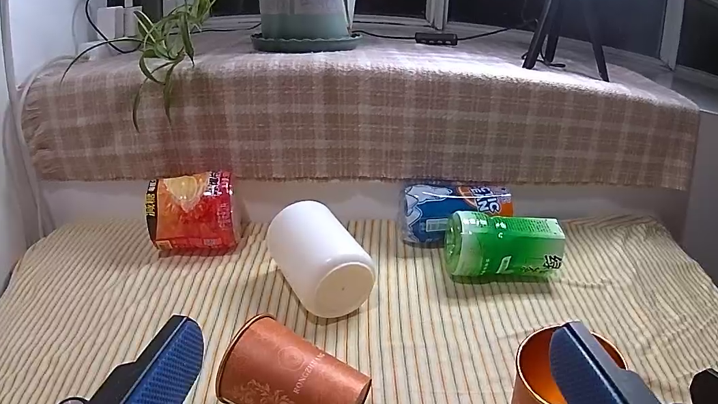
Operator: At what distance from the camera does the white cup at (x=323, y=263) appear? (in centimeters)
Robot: 33.5 centimeters
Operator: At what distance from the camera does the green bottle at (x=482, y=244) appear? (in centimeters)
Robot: 39.6 centimeters
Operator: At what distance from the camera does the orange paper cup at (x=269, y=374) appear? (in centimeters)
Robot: 23.6 centimeters
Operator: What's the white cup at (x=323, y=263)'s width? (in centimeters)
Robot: 6.9 centimeters
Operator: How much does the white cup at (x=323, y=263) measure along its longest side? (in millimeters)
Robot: 114 millimeters
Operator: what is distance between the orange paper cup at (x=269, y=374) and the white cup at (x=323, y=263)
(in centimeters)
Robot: 11.6 centimeters
